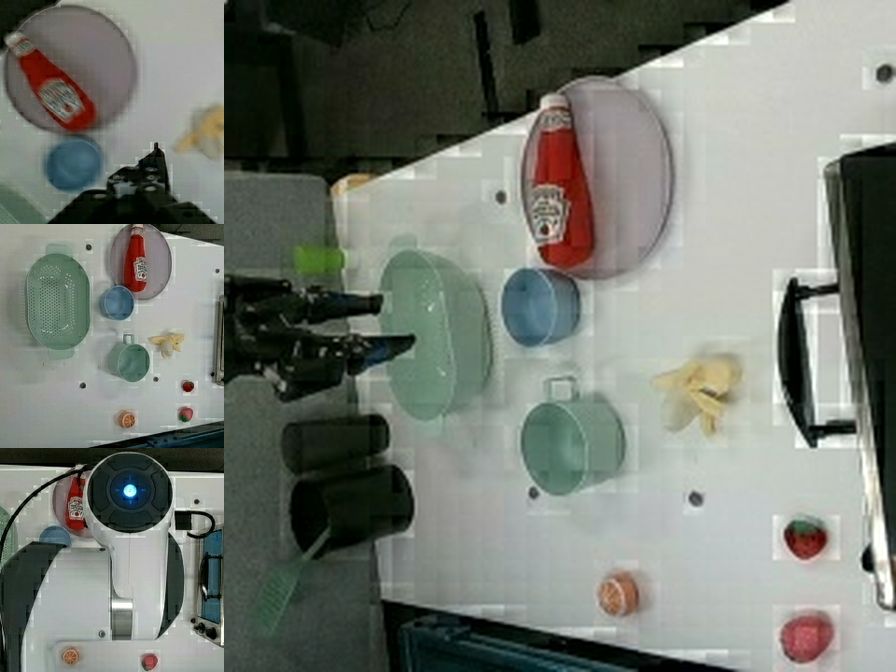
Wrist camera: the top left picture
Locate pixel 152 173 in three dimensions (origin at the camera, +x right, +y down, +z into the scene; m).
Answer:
(0.018, 0.028, 0.127)

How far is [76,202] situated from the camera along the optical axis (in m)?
0.10

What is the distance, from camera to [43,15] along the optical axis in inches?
22.29

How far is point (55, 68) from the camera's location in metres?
0.56

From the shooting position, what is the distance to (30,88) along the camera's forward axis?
1.908ft

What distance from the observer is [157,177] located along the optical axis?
12.1 cm

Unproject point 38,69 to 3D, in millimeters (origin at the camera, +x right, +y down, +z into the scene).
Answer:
(-133, -78, 554)

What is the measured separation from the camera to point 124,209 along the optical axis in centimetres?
10.6

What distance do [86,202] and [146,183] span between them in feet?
0.08

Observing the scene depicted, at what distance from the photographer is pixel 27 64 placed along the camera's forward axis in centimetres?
55.9

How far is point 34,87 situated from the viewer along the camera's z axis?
56.0 centimetres

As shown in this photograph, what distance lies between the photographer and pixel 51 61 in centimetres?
57.4

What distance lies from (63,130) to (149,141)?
170 mm

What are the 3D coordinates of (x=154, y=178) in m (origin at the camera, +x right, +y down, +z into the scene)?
(0.018, 0.028, 0.122)

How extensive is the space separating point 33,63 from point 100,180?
0.853 ft

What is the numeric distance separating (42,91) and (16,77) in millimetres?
72
